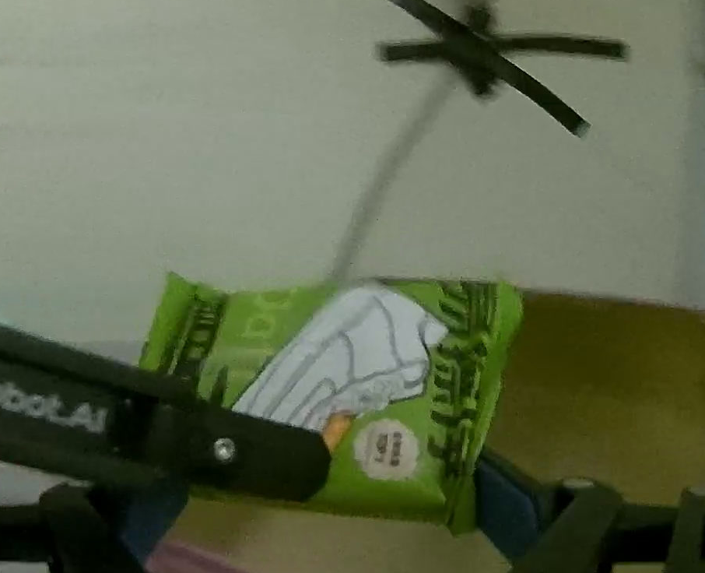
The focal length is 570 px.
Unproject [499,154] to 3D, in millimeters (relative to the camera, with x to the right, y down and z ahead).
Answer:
(125, -111, 474)

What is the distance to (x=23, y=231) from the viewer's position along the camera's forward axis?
0.490 meters

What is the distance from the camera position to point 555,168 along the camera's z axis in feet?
1.558

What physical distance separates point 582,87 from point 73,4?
455 millimetres

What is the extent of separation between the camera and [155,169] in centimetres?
47.8

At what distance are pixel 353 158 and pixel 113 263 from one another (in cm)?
23.5

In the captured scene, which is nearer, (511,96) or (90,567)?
(90,567)

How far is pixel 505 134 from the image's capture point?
18.49 inches

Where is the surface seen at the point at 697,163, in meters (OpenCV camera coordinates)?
(0.318, -0.114, 0.462)

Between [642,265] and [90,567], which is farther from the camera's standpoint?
[642,265]

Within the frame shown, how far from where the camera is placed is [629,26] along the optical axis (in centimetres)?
43.8

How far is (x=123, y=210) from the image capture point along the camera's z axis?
0.487 meters

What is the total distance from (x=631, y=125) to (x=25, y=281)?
1.902 ft

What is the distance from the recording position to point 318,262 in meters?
0.500

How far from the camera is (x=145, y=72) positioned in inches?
17.98

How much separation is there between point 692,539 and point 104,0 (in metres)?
0.542

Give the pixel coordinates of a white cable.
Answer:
[391, 173]
